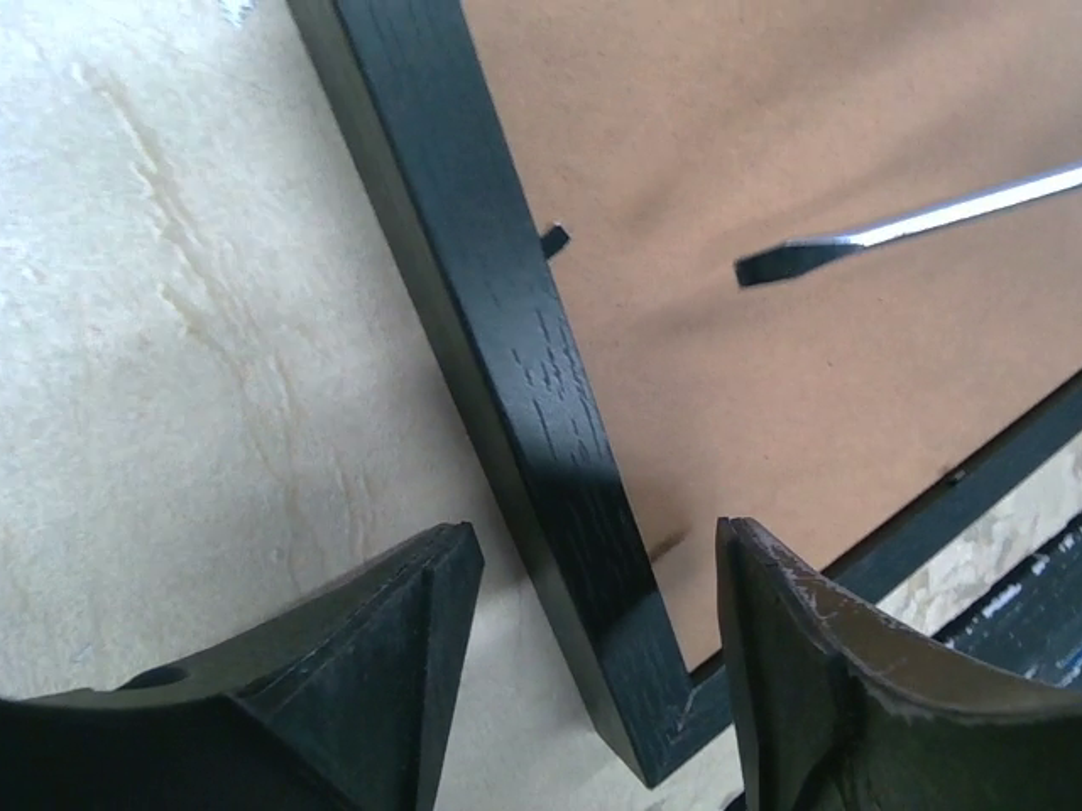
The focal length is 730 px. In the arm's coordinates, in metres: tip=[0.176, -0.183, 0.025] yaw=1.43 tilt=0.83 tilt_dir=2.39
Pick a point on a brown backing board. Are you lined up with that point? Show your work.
Brown backing board: at (726, 125)
Going straight down, the gripper lands at: (596, 535)
Error right in the image ≈ 0.030 m
Error up in the image ≈ 0.083 m
Image right, in the arm's axes = (cos(yaw), sin(yaw)) = (cos(1.43), sin(1.43)) = (0.140, 0.990)
Image up, in the arm's axes = (-sin(yaw), cos(yaw)) = (-0.990, 0.140)
Move = error right × image right + error up × image up = 0.030 × (0.140, 0.990) + 0.083 × (-0.990, 0.140) = (-0.078, 0.041) m
Goal = tip + move = (0.176, -0.183) + (-0.078, 0.041) = (0.098, -0.142) m
Distance to move = √((-0.078)² + 0.041²) = 0.088 m
Lined up (within 0.02 m)? 0.088 ≥ 0.02, so no
